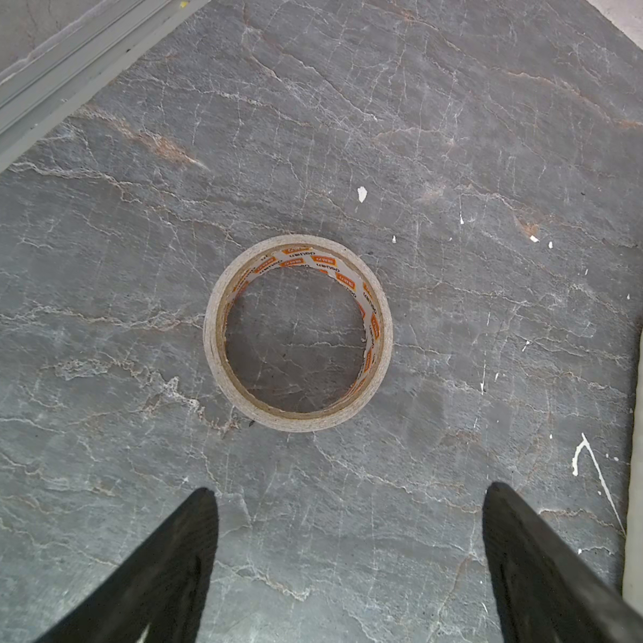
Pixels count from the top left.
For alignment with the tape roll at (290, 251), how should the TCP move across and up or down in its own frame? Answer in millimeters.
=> 32mm left, then 29mm up
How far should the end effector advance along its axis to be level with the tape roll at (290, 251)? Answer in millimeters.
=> 120mm
